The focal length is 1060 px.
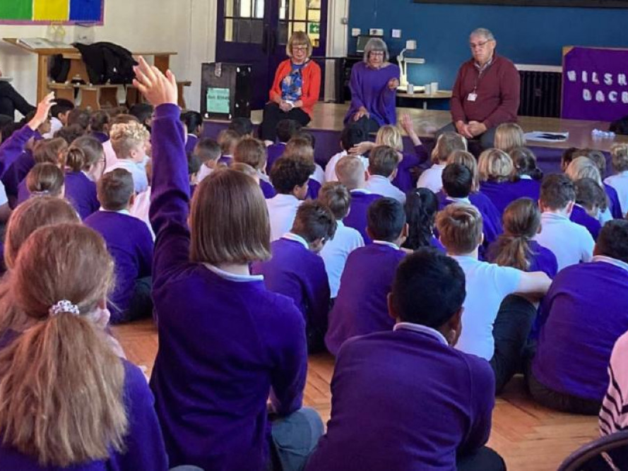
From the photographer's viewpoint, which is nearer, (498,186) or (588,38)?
(498,186)

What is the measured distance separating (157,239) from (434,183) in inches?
140

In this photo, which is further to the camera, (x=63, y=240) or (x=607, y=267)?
(x=607, y=267)

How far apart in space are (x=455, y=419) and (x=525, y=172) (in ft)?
12.7

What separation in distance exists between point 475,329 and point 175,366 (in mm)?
1524

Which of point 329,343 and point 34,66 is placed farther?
point 34,66

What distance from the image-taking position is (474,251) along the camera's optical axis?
384cm

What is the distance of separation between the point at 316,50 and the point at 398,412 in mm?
10673

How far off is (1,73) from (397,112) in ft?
13.4

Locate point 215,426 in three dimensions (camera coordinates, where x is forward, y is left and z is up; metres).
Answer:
(2.56, 0.24, -0.46)

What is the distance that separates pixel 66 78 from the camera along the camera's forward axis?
36.4ft

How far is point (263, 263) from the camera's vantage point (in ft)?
13.7

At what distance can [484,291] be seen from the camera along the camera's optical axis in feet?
12.2

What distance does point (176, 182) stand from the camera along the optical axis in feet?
8.86

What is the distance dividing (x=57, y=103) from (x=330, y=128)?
8.43ft

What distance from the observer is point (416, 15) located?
12.3m

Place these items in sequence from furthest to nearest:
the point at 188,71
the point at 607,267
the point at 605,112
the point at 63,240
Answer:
the point at 188,71 > the point at 605,112 > the point at 607,267 > the point at 63,240

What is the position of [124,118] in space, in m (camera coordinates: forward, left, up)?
(6.70, 1.20, 0.74)

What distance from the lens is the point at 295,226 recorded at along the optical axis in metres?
4.17

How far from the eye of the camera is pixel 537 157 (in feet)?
25.9

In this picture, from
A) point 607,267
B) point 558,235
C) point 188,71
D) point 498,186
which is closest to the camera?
point 607,267

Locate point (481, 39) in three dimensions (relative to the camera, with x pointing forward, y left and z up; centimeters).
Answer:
(783, -124, 145)

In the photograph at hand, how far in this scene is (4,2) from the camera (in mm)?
11071
